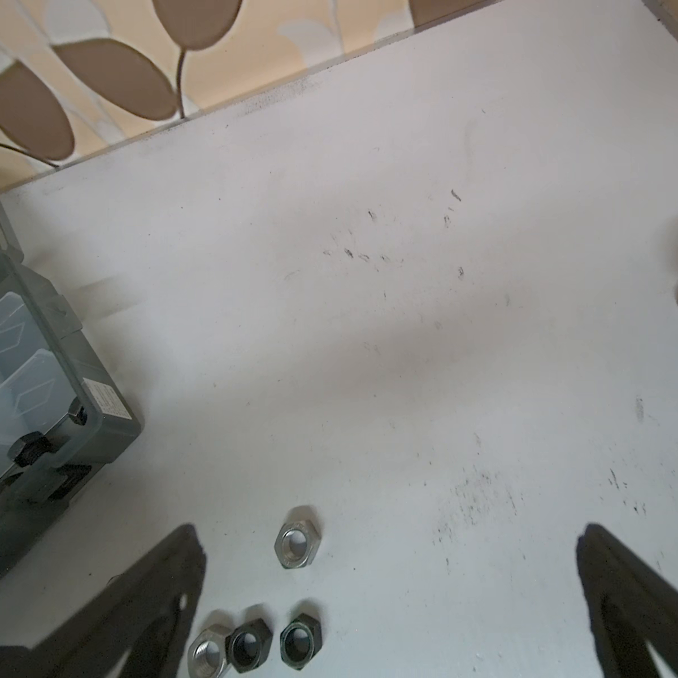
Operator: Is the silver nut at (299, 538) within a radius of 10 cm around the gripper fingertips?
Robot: no
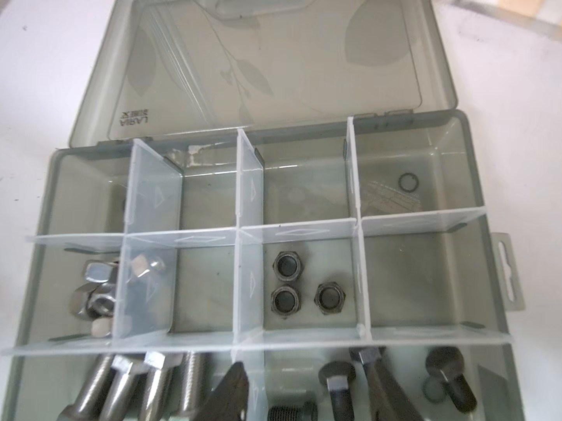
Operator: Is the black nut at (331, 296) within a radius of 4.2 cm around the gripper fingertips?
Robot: no
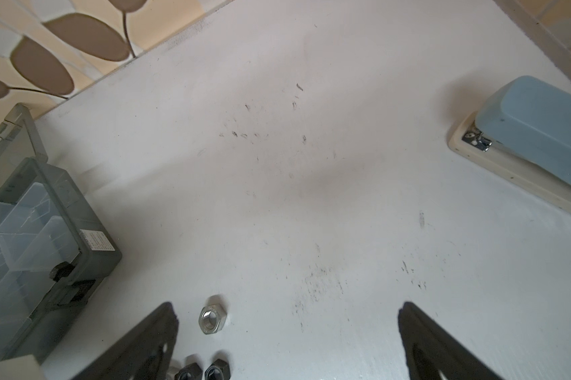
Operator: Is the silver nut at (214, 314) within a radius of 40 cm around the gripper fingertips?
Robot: yes
